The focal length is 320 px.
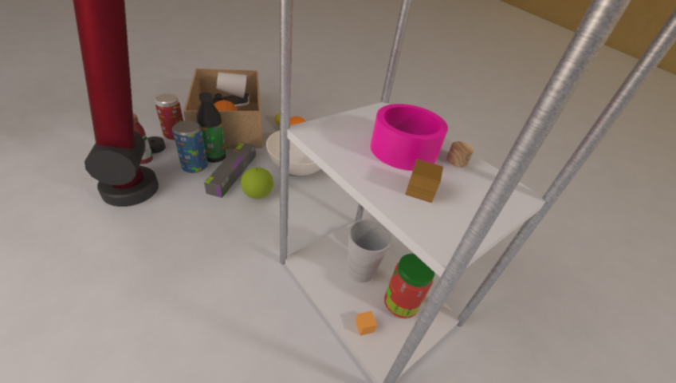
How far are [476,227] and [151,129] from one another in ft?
3.334

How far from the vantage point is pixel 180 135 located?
774mm

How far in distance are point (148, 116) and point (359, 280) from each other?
865 millimetres

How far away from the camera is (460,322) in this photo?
60.3cm

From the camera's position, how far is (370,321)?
554 millimetres

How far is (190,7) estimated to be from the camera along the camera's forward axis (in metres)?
2.066

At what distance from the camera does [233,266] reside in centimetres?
65.1

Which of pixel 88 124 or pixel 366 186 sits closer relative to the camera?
pixel 366 186

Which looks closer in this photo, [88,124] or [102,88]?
[102,88]

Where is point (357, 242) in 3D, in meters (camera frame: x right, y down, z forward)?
(0.039, 0.101, 0.647)

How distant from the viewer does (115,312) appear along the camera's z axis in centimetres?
55.6

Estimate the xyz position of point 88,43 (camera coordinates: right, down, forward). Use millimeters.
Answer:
(-414, -246, 539)

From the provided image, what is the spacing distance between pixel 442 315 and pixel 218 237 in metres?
0.484

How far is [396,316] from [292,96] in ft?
3.102

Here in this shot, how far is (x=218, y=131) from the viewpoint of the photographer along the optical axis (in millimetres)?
846

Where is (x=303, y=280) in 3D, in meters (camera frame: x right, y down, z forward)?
(-0.068, 0.173, 0.630)

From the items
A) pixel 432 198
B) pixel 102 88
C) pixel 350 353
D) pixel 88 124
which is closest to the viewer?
pixel 432 198

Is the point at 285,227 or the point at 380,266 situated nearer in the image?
the point at 285,227

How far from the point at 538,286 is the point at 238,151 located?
79.6 centimetres

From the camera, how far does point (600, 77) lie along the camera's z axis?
6.389 ft

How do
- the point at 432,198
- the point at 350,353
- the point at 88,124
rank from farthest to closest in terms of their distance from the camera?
the point at 88,124
the point at 350,353
the point at 432,198

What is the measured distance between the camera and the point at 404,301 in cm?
55.4

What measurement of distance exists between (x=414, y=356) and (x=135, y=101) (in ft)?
3.749
